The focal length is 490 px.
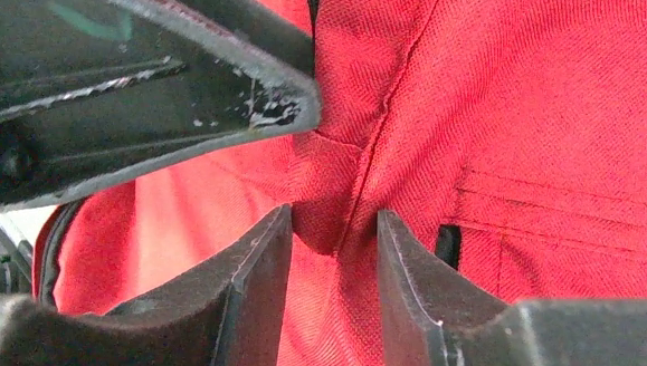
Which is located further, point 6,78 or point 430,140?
point 430,140

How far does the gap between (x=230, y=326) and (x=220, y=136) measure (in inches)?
2.45

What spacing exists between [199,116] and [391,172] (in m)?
0.057

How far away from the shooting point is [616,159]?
15.3cm

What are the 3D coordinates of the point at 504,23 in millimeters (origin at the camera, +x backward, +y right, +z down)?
(-136, 53, -47)

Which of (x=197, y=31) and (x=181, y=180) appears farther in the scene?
(x=181, y=180)

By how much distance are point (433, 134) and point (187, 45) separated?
74mm

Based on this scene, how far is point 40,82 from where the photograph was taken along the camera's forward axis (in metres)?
0.114

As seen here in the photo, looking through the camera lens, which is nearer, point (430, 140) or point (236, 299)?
point (236, 299)

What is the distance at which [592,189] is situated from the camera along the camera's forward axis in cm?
15.5

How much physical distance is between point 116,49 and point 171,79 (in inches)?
0.53

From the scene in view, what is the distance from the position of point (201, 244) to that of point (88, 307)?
105 millimetres

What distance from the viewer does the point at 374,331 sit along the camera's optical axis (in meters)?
0.161

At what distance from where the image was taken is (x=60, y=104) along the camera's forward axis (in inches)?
4.45

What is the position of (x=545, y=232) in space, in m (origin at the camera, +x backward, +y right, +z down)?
(-0.160, 0.075, 0.017)

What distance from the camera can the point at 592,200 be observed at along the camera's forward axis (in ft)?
0.509

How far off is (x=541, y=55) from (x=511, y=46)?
0.044ft

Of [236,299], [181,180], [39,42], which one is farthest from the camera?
[181,180]

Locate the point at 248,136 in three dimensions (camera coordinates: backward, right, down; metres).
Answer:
(-0.128, -0.019, -0.012)

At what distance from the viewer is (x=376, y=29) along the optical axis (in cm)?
13.4

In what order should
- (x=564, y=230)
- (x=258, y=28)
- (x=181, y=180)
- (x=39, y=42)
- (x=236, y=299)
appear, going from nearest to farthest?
(x=236, y=299), (x=39, y=42), (x=258, y=28), (x=564, y=230), (x=181, y=180)

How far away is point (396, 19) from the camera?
5.24 inches

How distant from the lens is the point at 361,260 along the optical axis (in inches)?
6.10
